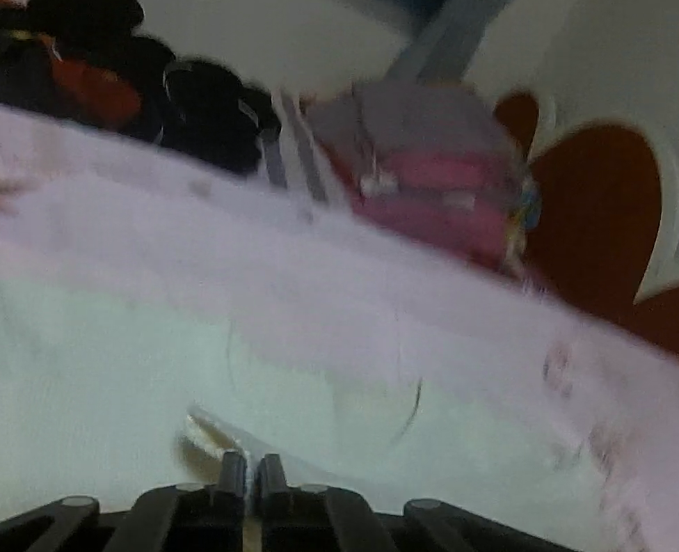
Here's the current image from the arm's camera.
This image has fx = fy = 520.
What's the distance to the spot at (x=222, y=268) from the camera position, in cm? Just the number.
34.3
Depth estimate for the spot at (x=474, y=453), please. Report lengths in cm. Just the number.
33.4
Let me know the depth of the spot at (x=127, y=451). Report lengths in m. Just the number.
0.207
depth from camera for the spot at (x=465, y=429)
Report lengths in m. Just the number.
0.349
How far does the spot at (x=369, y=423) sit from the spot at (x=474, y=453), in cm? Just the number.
8.6
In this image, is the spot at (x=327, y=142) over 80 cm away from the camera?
Yes
